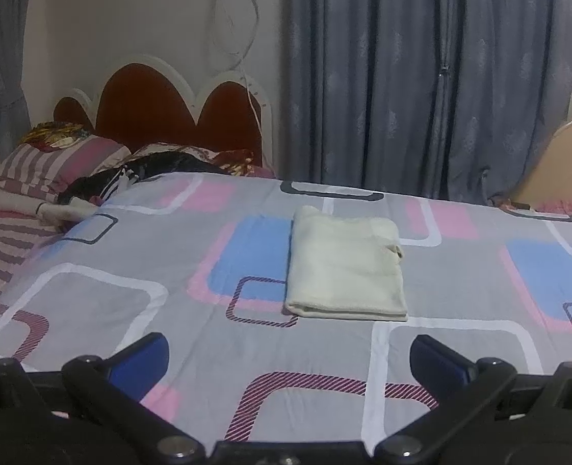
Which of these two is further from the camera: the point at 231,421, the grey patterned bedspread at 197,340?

I think the grey patterned bedspread at 197,340.

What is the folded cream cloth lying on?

The bed

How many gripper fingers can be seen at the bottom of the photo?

Two

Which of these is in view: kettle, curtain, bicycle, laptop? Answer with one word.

Curtain

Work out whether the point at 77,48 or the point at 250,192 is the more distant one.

The point at 77,48, by depth.

